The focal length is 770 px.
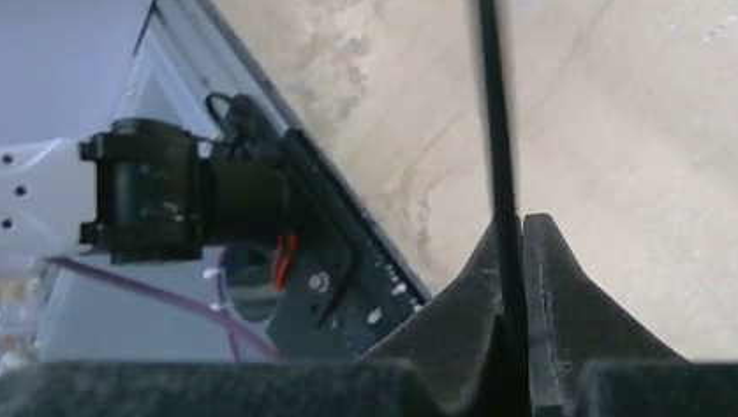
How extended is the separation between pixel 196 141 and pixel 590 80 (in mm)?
273

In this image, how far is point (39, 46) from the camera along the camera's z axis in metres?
0.755

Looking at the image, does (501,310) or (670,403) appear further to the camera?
(501,310)

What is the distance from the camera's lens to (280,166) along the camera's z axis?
1.918ft

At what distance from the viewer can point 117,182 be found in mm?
485

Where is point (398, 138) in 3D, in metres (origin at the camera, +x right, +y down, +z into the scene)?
(0.021, -0.046, 0.500)

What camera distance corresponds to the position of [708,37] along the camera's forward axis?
327mm

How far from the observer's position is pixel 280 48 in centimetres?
61.3

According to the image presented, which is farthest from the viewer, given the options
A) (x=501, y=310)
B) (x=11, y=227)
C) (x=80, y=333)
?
(x=80, y=333)

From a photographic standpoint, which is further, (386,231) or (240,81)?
(240,81)

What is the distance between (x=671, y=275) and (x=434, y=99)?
19.2 centimetres

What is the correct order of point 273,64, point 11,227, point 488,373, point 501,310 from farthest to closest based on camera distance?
point 273,64
point 11,227
point 501,310
point 488,373

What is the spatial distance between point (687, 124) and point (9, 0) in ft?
1.992

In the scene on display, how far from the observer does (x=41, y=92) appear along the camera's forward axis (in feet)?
2.585

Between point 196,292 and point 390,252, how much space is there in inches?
9.57

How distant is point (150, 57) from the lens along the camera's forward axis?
0.777 m

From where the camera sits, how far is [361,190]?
0.531 m

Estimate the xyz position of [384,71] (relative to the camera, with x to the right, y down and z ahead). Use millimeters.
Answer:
(12, -91, 511)

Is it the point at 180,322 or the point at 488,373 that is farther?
the point at 180,322

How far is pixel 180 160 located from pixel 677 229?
312 mm

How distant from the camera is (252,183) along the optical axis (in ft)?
1.821

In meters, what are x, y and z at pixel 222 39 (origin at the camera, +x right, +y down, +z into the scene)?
(-0.119, -0.144, 0.675)

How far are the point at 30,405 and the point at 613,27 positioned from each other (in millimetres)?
371
